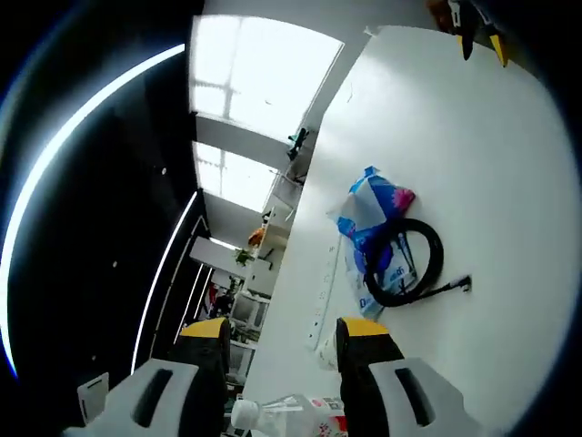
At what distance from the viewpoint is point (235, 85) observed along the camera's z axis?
220.8 centimetres

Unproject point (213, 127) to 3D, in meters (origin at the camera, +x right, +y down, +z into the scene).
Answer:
(-1.437, -1.955, 3.082)

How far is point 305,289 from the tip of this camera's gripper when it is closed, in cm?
49.0

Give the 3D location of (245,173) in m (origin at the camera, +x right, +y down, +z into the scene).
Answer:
(-0.976, -1.278, 4.082)

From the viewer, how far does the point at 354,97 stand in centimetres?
84.7

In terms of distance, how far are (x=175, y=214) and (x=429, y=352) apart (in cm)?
496.7

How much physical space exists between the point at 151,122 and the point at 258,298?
342.1 centimetres

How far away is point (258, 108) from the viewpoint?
255.6 centimetres

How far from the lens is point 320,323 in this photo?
407 millimetres

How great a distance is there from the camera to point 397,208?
0.877 ft

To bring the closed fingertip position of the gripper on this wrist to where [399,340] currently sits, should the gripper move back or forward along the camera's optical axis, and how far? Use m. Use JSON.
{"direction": "forward", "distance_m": 0.065}

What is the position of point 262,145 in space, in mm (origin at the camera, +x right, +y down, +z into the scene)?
(-482, -1553, 3231)

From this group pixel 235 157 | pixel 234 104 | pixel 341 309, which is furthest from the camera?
pixel 235 157

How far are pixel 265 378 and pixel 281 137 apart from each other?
322.2cm

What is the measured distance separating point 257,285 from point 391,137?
325.5 centimetres

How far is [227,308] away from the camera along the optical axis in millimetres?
2839

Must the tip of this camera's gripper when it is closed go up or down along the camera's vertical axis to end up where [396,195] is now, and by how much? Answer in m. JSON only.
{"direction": "up", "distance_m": 0.106}

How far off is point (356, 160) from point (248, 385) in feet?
3.640

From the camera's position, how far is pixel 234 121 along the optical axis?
289.7cm

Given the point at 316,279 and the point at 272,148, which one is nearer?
the point at 316,279

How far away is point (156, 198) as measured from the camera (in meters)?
3.197

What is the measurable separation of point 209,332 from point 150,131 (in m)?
3.547

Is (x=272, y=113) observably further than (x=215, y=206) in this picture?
No

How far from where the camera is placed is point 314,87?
2.004 metres

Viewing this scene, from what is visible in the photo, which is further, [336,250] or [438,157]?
[336,250]

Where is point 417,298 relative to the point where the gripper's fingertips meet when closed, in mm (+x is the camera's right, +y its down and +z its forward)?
(156, 29, 57)

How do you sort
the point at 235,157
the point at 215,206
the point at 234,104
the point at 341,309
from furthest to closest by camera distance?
the point at 215,206 > the point at 235,157 > the point at 234,104 > the point at 341,309
